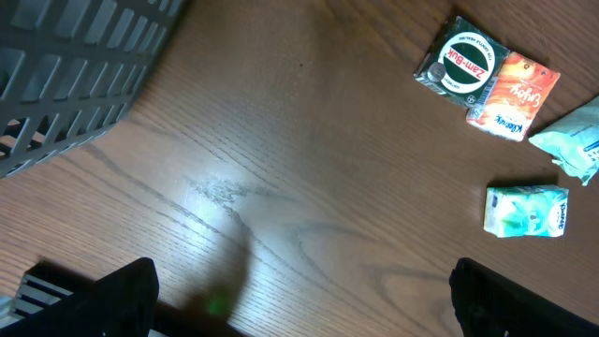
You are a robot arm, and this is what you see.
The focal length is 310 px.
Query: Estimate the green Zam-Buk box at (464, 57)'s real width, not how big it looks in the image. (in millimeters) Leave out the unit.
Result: 70
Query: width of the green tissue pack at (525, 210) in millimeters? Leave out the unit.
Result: 52
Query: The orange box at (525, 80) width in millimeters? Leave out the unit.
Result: 51
